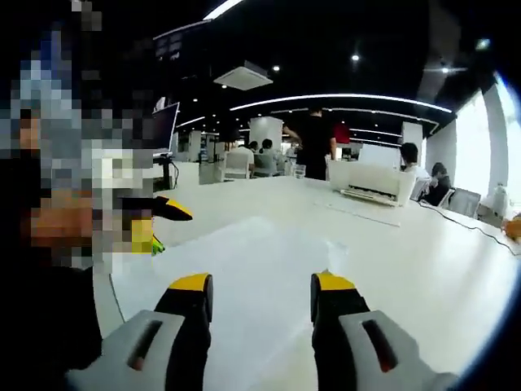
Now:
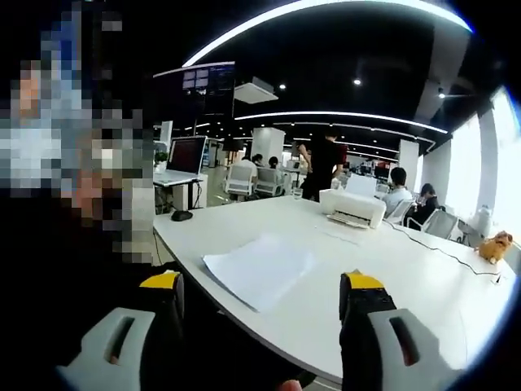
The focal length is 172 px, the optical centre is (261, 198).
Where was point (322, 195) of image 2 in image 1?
[331, 168]
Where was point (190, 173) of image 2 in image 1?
[161, 149]
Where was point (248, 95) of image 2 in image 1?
[241, 81]
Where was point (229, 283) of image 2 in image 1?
hidden
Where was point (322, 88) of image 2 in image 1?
[318, 69]
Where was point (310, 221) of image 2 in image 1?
[320, 199]
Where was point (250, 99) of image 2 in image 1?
[243, 85]
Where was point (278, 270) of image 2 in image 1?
[265, 285]
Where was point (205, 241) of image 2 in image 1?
hidden
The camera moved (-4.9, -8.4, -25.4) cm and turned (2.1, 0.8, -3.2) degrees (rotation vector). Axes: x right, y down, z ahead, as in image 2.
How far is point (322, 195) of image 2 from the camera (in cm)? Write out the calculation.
In image 1: (331, 168)
Lens distortion: too large to triangulate
Estimated depth ≈ 100.7 cm
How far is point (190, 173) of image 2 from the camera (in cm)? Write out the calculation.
In image 1: (161, 149)
Lens distortion: too large to triangulate
Estimated depth ≈ 94.4 cm
